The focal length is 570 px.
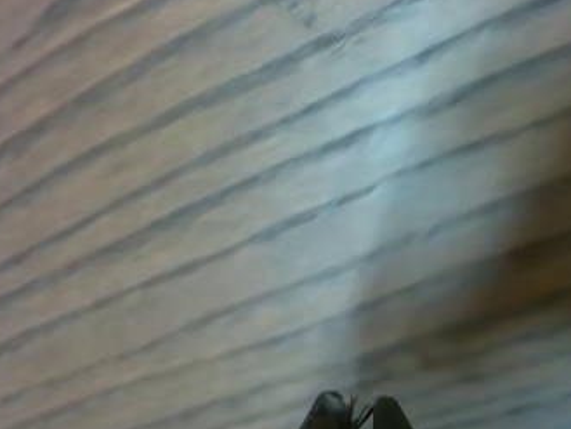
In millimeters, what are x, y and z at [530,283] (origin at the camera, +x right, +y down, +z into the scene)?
(46, 13, 101)

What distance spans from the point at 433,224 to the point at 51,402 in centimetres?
10.3

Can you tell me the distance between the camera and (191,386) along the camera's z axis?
13.0 centimetres

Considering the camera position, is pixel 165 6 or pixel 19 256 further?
pixel 19 256

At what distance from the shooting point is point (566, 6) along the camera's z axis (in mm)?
91

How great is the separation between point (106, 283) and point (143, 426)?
35 mm

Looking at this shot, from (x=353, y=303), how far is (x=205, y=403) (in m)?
0.043

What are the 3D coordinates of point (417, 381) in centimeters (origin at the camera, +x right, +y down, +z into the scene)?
(2.7, 3.4, 11.2)

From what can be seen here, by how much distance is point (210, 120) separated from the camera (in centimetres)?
11.8

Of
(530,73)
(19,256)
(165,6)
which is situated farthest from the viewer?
(19,256)

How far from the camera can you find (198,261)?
124 mm

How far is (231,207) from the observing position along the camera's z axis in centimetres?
12.0

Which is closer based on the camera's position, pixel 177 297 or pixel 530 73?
pixel 530 73

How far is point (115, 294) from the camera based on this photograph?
0.437ft

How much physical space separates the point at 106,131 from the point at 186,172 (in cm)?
2.0

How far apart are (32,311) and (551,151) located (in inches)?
4.78

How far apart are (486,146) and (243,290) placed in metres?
0.058

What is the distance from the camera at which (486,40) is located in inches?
3.80

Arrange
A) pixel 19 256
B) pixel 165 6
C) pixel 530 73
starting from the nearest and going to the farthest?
pixel 530 73
pixel 165 6
pixel 19 256

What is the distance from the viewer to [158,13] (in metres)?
0.118

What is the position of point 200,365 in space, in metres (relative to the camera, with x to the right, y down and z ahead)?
(-0.018, 0.034, 0.129)

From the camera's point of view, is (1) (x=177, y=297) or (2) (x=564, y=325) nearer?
(2) (x=564, y=325)

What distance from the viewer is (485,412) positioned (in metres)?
0.108
